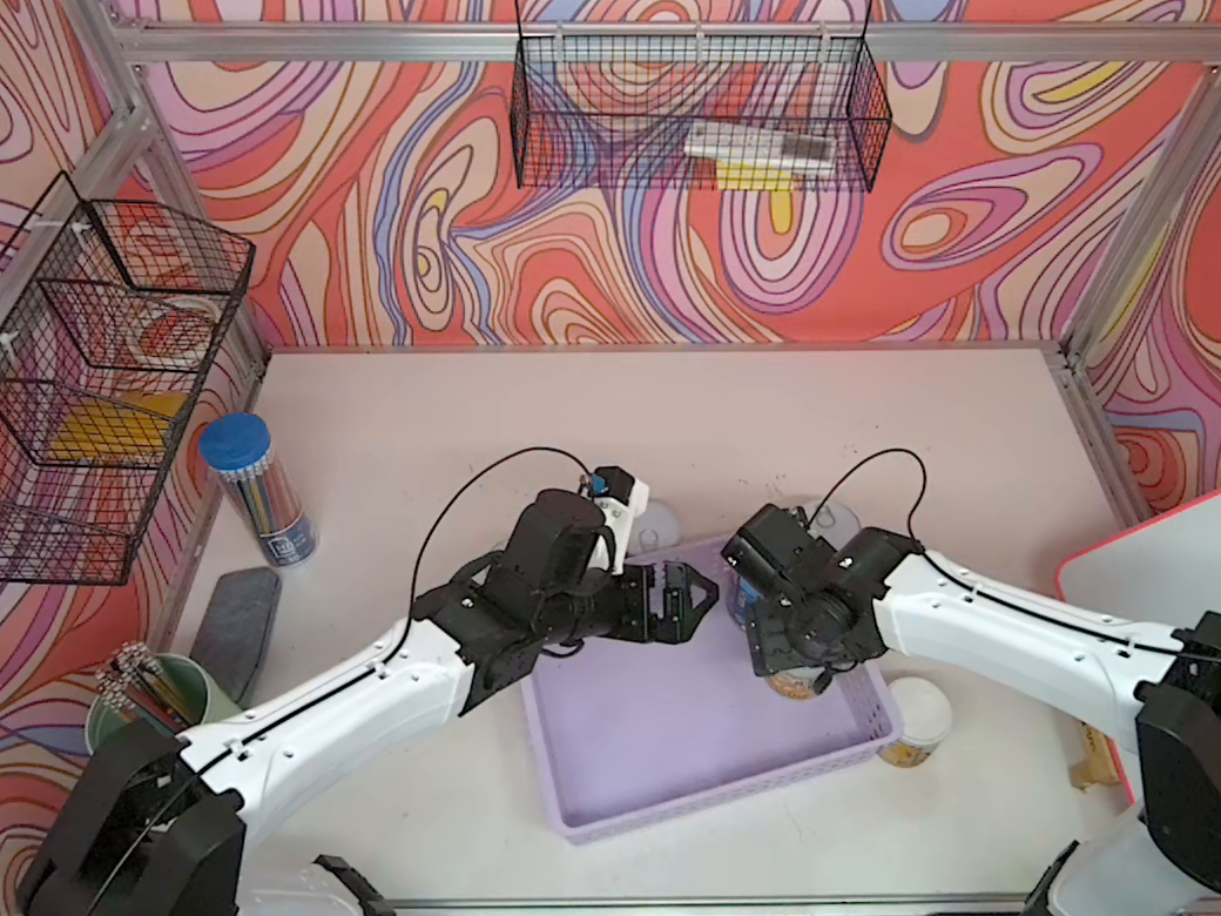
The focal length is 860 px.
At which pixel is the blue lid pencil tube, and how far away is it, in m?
(290, 537), 0.971 m
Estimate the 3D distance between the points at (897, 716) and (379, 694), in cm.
51.8
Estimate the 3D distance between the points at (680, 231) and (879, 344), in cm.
35.8
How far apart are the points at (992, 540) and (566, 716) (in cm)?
54.6
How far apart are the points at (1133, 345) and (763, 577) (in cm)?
75.4
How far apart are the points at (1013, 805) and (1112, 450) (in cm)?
55.6
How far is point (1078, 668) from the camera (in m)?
0.493
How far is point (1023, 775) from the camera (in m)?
0.861
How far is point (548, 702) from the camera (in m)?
0.902
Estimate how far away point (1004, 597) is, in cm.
55.2
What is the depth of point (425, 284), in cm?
118.1
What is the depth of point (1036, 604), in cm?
53.9
